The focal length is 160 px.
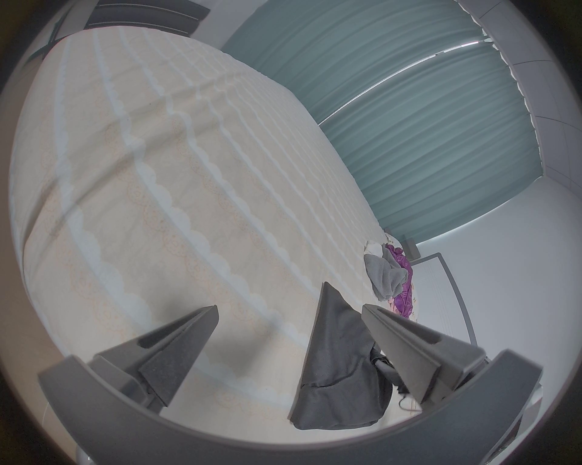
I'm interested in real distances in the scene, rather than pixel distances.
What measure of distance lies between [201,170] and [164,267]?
119 mm

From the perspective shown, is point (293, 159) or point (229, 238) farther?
point (293, 159)

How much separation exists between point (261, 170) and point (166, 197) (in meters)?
0.166

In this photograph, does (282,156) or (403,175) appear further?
(403,175)

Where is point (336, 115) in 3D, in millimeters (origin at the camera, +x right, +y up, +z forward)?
(426, 1100, 1232)

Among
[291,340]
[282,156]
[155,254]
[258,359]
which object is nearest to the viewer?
[155,254]

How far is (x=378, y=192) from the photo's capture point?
4.836ft

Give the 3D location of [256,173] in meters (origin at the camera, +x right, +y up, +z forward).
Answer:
(-0.055, 0.096, 0.244)

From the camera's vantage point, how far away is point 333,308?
238 millimetres

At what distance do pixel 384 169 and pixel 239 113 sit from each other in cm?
151.7

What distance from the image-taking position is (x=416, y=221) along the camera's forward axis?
1453 millimetres

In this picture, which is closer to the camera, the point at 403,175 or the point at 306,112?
the point at 306,112

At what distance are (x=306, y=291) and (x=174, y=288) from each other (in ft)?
0.558

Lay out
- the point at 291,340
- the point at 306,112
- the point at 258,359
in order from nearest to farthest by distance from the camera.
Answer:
the point at 258,359 → the point at 291,340 → the point at 306,112

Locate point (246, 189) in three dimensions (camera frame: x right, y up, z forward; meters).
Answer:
(-0.062, 0.061, 0.212)

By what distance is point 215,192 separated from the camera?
0.560 ft

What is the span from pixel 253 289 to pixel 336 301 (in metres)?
0.163

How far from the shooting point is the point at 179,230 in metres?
0.124

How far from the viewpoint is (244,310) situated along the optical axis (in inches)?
5.60

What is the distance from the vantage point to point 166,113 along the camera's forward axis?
0.465ft

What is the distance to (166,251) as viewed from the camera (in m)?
0.110

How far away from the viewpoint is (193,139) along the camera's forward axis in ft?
0.549

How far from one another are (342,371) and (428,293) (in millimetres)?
1385
